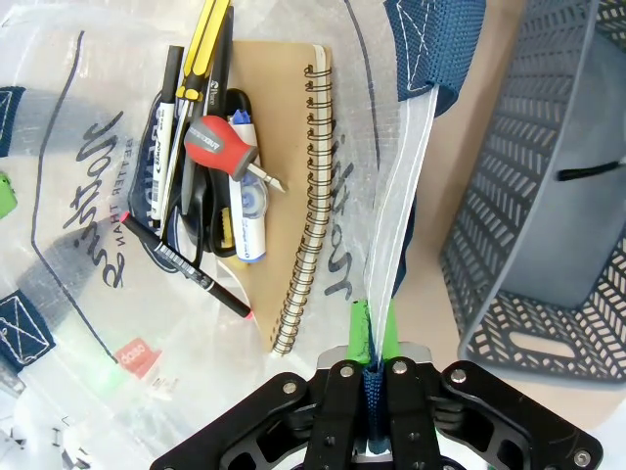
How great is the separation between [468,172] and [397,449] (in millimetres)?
268

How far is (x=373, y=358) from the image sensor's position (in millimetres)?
109

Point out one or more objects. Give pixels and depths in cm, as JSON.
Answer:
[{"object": "brown spiral notebook", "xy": [289, 176], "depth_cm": 16.0}, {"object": "red-handled screwdriver", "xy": [220, 142], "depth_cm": 15.1}]

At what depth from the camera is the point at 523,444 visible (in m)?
0.066

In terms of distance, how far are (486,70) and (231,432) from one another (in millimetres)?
303

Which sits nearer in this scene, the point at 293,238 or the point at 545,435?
the point at 545,435

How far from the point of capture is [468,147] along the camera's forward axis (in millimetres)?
274

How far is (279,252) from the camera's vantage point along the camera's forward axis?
18.2 cm

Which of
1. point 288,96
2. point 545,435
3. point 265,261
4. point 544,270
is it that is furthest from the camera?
point 544,270

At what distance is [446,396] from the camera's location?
0.294ft

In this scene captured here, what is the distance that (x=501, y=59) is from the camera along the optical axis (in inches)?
9.42

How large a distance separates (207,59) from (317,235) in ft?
0.323

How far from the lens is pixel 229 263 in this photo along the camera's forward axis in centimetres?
22.6

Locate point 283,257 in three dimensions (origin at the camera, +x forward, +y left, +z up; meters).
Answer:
(0.180, 0.013, -0.006)

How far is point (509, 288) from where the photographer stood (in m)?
0.308

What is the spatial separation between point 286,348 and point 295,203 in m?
0.081

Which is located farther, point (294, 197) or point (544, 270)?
point (544, 270)

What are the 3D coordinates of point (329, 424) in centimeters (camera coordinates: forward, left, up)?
(8.1, -0.5, -4.4)
